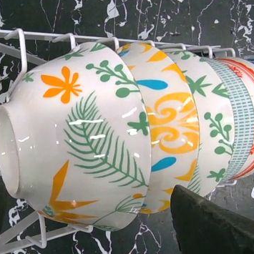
> Distance of the bowls near <203, 116> from the gripper fingertips in centimetres? Tell me briefly.
That's about 8.4 cm.
